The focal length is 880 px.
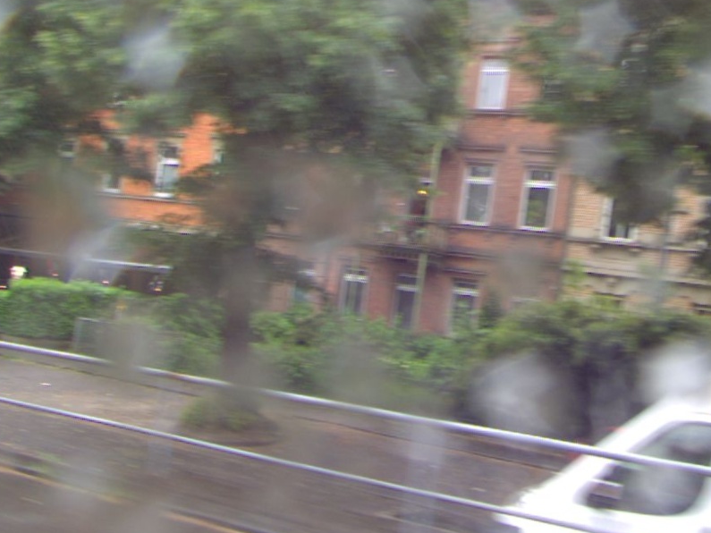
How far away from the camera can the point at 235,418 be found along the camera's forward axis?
639 inches

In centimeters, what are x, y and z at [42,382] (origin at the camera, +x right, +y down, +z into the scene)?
(-730, 267, 2151)

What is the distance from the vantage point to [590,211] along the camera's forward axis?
2666cm

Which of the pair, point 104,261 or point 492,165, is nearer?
point 492,165

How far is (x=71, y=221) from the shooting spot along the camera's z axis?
38.1m

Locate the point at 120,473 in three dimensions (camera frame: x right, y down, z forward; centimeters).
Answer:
(-305, 262, 1175)

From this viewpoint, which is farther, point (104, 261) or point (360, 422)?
point (104, 261)

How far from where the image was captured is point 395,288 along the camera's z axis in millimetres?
30024

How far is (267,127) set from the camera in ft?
38.6

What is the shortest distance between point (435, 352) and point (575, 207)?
6.10 meters

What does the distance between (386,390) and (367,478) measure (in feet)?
26.7

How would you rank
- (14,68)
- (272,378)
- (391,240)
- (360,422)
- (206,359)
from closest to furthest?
1. (14,68)
2. (360,422)
3. (272,378)
4. (206,359)
5. (391,240)

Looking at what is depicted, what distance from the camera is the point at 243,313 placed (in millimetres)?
16757

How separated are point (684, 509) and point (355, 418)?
15.4 metres

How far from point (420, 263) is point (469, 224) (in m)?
2.07

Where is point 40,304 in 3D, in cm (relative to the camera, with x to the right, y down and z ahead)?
(-967, 121, 2860)

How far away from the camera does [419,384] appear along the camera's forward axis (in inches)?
839

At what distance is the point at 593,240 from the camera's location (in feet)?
86.8

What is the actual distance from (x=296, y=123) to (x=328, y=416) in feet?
34.9

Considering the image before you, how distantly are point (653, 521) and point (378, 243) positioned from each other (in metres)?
22.9

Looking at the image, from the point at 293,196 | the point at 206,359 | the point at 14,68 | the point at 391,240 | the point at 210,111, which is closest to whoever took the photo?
the point at 210,111

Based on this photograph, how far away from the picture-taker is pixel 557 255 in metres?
27.1

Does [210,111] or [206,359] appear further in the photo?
[206,359]
